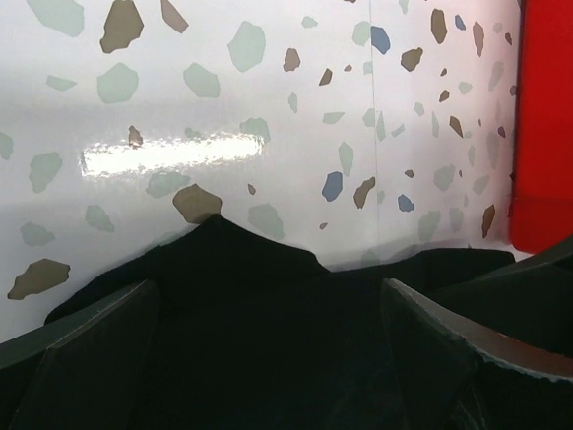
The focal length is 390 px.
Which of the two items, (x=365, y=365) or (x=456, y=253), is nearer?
(x=365, y=365)

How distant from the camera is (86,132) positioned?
13.3 centimetres

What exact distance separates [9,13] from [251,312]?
0.135 m

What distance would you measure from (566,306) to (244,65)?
0.677 ft

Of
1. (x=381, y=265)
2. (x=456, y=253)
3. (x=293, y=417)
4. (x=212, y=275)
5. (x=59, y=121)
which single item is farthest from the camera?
(x=456, y=253)

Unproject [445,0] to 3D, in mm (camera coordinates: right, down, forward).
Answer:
(93, -125, 223)

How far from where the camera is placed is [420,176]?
9.05 inches

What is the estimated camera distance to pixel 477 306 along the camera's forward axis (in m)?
0.212

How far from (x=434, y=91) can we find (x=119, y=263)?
0.195m

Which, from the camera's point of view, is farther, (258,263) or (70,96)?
(258,263)

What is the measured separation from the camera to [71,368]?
87mm

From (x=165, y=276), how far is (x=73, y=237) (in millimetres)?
36

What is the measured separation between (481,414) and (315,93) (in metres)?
0.148

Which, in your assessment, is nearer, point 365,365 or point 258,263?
point 258,263

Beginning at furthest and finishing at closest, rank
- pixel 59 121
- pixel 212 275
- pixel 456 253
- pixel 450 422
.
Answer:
pixel 456 253 → pixel 212 275 → pixel 59 121 → pixel 450 422

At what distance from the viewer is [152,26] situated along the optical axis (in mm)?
141

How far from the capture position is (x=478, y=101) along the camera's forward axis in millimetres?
252

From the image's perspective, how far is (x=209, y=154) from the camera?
0.158 meters

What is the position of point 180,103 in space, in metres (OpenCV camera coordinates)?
(-0.041, -0.043, 0.150)

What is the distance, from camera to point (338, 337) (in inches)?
7.32

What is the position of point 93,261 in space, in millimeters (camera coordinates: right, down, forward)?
(-71, 17, 139)

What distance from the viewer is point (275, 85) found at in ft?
0.560

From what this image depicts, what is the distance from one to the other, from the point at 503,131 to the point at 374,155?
129 mm
